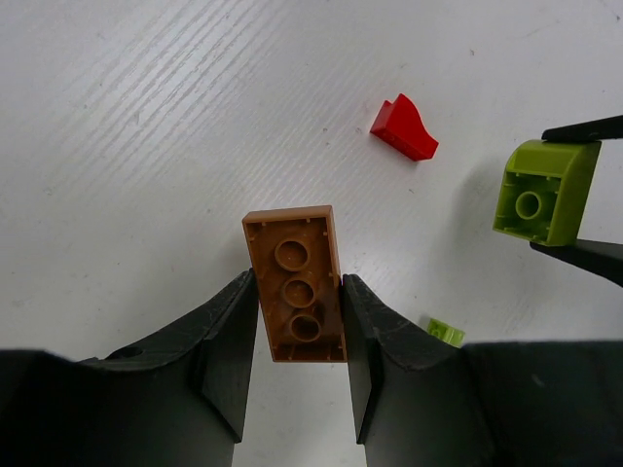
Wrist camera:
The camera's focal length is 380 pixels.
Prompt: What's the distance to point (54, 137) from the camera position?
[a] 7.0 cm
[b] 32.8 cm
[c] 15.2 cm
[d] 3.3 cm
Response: [c] 15.2 cm

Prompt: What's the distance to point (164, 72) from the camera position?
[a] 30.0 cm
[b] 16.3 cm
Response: [b] 16.3 cm

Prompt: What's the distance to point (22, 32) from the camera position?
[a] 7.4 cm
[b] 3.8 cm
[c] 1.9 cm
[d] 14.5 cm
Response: [d] 14.5 cm

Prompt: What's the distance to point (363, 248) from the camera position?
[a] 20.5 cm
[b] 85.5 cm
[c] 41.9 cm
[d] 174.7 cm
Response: [a] 20.5 cm

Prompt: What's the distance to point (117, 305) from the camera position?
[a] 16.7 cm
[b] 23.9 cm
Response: [a] 16.7 cm

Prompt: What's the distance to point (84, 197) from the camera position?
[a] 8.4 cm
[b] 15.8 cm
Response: [b] 15.8 cm

